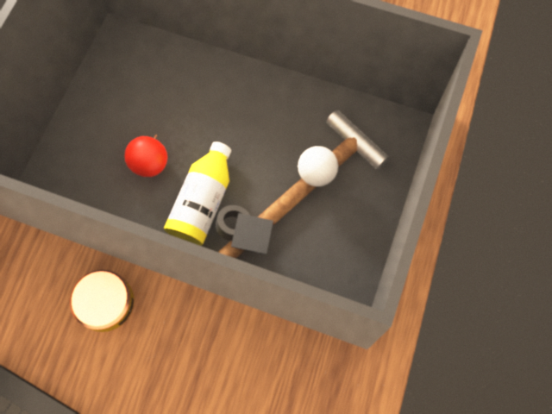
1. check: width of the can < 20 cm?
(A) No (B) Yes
(B) Yes
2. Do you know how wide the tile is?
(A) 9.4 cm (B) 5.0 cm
(B) 5.0 cm
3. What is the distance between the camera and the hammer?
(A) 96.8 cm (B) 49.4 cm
(A) 96.8 cm
